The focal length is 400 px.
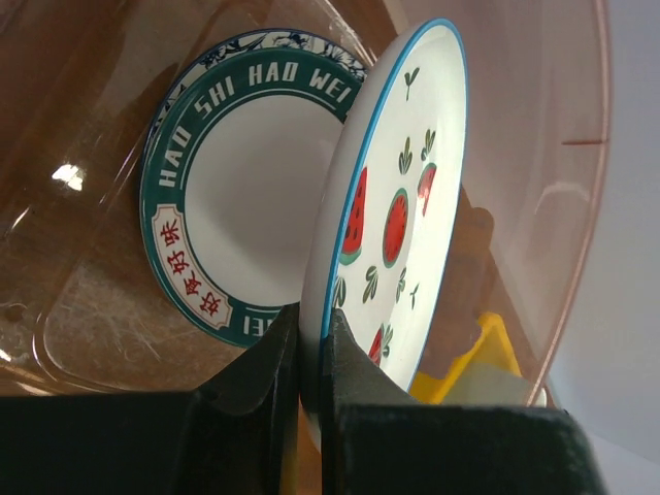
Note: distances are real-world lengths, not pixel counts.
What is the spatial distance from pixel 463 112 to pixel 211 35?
16.1cm

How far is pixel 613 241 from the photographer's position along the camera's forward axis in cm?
41.4

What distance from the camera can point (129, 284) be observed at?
24.7 centimetres

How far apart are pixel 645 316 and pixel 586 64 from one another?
0.362 meters

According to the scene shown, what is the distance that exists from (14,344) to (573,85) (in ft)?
1.205

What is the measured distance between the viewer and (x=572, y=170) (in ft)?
0.899

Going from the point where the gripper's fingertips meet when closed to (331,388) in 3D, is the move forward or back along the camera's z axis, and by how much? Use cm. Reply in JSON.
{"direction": "back", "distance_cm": 7.1}

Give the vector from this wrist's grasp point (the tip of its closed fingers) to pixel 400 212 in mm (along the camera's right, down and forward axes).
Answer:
(41, -44, 60)

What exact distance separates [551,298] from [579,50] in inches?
6.32

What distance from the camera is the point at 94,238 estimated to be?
23.0cm

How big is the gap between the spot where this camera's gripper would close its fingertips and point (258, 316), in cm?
14.1

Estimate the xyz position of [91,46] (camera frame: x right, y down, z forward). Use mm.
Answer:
(-131, -109, 212)

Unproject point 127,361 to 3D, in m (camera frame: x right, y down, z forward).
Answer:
(-0.134, 0.071, 0.255)

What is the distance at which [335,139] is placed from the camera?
294mm

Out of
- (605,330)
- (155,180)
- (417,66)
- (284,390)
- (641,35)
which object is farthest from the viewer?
(605,330)

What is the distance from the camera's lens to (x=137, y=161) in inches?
9.31

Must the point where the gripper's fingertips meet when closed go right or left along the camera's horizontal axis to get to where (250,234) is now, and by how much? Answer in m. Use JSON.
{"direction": "left", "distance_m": 0.050}

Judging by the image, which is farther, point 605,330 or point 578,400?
point 578,400

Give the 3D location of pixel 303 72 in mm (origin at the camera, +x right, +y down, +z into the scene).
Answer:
(-22, -118, 264)

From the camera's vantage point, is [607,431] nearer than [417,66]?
No

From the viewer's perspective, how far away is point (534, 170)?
11.54 inches

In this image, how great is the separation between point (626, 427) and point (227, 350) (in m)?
0.775

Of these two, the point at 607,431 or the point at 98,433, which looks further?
the point at 607,431

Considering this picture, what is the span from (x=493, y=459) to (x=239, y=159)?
249 millimetres

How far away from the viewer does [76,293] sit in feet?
0.755

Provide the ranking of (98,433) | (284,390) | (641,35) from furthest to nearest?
(641,35), (284,390), (98,433)

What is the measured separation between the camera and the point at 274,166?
10.76 inches
